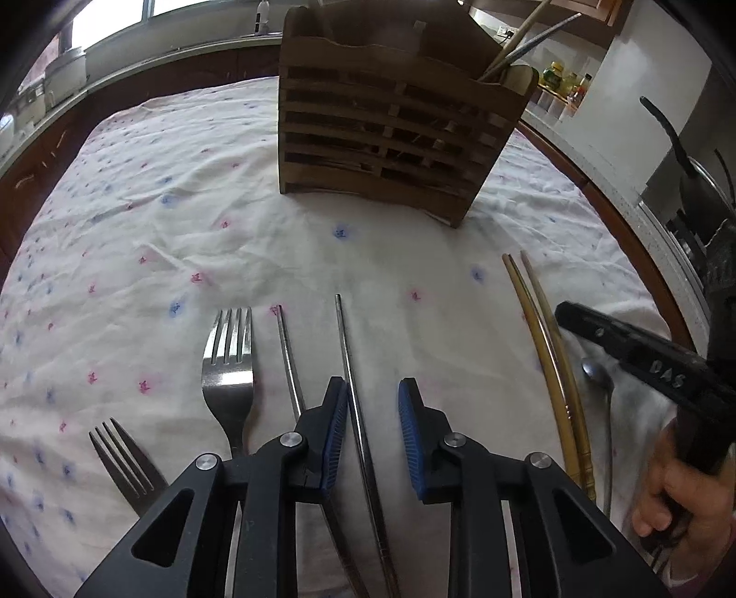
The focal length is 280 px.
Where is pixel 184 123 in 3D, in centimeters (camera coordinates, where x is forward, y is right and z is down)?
(23.2, -23.3, -23.6)

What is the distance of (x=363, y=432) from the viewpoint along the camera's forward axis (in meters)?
0.119

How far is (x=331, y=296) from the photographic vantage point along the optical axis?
0.152m

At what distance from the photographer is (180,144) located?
0.679ft

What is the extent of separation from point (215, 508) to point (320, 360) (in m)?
0.090

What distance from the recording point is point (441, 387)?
0.138 m

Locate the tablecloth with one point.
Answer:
(137, 206)

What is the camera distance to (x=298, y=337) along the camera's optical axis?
0.136 meters

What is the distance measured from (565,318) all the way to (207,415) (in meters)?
0.218

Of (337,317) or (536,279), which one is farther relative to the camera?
(536,279)

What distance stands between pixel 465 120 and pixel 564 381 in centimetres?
17.9

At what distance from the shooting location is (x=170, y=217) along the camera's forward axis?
15.5 centimetres

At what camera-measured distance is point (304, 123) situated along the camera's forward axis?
5.69 inches

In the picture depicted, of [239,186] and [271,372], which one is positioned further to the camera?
[239,186]

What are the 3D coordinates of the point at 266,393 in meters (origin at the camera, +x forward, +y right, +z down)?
(0.119, -0.048, 0.035)

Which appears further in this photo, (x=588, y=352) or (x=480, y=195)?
(x=480, y=195)

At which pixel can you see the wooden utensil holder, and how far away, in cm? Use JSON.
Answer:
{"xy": [394, 133], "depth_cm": 15.0}

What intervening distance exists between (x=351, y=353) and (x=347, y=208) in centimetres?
10.7

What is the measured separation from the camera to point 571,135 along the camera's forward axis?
50.8 cm
